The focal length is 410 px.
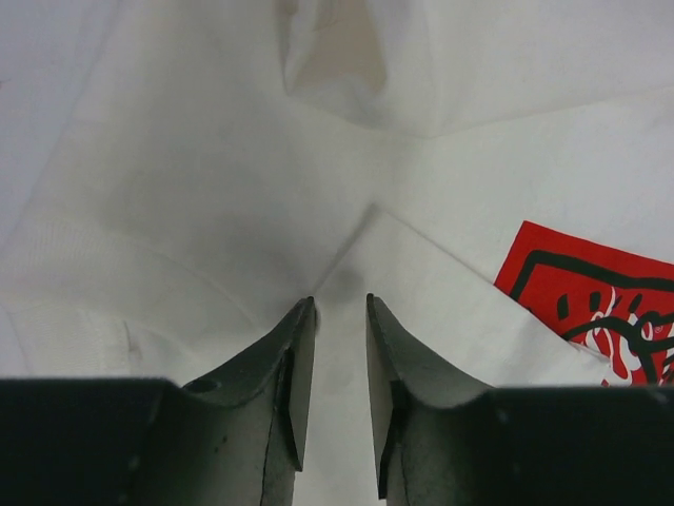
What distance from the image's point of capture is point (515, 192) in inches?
6.59

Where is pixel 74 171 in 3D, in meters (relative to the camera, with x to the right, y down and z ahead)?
(-0.074, -0.023, 0.113)

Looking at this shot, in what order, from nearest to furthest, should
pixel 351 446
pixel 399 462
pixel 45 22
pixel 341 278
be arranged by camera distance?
1. pixel 399 462
2. pixel 45 22
3. pixel 341 278
4. pixel 351 446

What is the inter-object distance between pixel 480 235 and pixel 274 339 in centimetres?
10.4

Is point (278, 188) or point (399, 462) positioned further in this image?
point (278, 188)

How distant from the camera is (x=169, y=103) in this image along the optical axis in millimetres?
115

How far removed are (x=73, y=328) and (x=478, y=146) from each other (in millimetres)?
152

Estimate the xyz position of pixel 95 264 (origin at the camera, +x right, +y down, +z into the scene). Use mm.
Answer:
(-75, 3, 124)

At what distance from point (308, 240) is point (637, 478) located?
123 mm

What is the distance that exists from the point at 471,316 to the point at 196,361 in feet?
0.380

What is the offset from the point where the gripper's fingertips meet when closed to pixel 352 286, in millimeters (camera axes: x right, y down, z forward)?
(5, -7, 9)

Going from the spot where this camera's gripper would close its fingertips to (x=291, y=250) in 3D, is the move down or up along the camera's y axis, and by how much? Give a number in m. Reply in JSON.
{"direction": "up", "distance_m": 0.020}

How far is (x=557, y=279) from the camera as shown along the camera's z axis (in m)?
0.194

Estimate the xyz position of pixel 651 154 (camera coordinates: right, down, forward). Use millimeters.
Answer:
(141, -46, 186)

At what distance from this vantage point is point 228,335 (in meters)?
0.148

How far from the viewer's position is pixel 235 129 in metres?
0.124

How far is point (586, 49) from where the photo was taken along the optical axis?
0.152 meters

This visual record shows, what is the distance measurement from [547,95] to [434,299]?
90 millimetres

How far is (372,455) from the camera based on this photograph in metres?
0.196

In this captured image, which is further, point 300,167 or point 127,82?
point 300,167

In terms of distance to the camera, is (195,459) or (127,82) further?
(127,82)

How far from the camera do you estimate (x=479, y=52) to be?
13.9cm

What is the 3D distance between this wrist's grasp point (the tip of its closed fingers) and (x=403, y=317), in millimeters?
36

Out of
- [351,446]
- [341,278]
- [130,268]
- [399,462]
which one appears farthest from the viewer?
[351,446]

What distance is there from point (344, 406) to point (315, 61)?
135mm

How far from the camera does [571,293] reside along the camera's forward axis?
0.659ft

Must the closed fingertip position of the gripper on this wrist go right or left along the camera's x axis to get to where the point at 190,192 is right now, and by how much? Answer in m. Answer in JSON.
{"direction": "left", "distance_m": 0.045}
